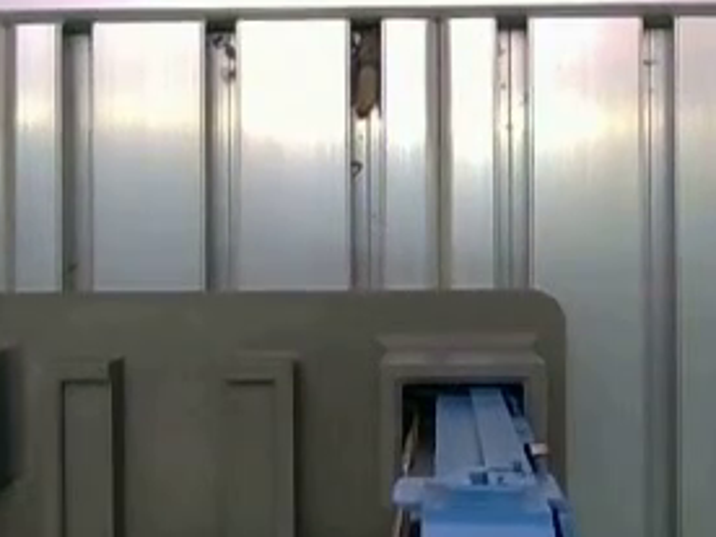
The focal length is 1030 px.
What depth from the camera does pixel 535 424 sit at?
243 millimetres

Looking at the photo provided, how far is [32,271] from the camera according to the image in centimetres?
29.0

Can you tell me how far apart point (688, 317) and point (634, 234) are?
27 mm

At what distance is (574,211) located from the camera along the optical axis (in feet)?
0.92

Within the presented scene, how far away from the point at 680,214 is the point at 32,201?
7.03 inches

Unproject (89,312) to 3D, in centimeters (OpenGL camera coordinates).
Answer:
(-7.1, -1.2, -28.1)

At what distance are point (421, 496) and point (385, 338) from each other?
131mm

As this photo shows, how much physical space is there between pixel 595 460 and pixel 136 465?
124 mm

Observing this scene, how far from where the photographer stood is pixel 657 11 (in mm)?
276

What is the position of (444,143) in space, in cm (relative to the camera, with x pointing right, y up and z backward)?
(2.4, 3.4, -28.2)

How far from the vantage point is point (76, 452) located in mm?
275

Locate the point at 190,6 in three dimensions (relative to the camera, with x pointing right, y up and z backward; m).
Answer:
(-0.046, 0.073, -0.285)

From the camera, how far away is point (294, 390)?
0.28 metres

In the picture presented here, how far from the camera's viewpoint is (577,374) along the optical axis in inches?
11.05

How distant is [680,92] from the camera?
27.6cm

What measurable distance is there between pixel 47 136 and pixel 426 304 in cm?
11.5

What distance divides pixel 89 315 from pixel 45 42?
0.08 meters

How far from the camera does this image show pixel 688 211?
27.7 centimetres
